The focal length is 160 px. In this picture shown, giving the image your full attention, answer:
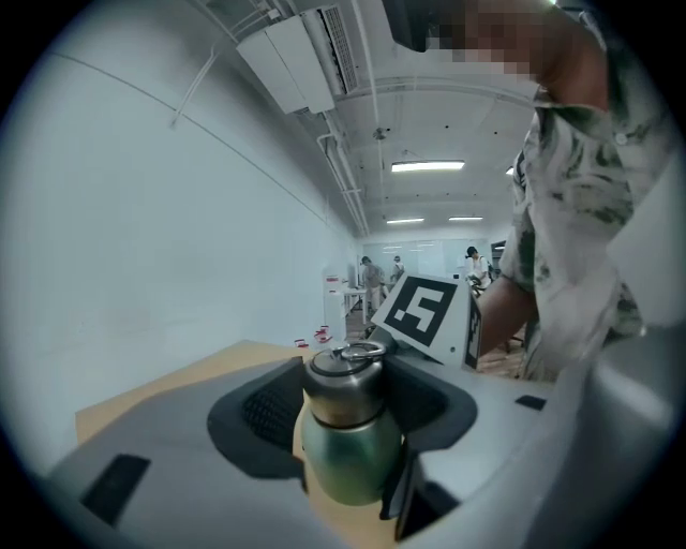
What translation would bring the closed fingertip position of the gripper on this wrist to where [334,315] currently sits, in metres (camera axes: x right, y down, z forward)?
(-0.136, 0.656, 2.622)

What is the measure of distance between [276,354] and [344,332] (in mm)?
2220

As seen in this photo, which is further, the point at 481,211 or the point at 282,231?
the point at 481,211

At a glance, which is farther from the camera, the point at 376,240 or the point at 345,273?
the point at 376,240

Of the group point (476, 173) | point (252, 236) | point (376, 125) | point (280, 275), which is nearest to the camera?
point (252, 236)

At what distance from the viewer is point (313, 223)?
247.2cm

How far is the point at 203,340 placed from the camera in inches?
28.16

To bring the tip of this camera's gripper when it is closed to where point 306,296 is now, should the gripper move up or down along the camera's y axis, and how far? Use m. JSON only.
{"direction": "down", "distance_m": 0.238}

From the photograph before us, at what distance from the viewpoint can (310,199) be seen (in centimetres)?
238.0

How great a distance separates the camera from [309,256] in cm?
228.3

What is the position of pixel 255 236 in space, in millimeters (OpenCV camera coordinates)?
(-723, -320, 1237)

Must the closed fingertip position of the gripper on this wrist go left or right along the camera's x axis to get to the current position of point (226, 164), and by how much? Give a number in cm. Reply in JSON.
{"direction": "left", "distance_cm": 84.5}

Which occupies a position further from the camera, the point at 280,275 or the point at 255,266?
the point at 280,275

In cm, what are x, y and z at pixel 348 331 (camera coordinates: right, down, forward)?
(13.9, 122.4, 334.0)

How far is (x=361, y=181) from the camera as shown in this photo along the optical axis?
4.390m

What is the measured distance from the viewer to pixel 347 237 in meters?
5.056

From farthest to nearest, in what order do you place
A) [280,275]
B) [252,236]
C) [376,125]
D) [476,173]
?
[476,173] > [376,125] > [280,275] > [252,236]

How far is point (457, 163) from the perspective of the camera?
200.6cm

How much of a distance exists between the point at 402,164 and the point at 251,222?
2.472 m

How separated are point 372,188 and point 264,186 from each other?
14.165 feet

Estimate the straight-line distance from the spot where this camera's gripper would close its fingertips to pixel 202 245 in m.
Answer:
1.085

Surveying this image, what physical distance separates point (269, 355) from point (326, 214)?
283.4 centimetres

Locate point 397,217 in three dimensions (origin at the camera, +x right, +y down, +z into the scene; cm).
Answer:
(211.7, -223.2, 588.3)

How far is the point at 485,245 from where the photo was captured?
5125mm

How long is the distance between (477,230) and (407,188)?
342.4cm

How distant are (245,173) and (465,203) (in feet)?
23.745

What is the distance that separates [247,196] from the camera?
1.121 m
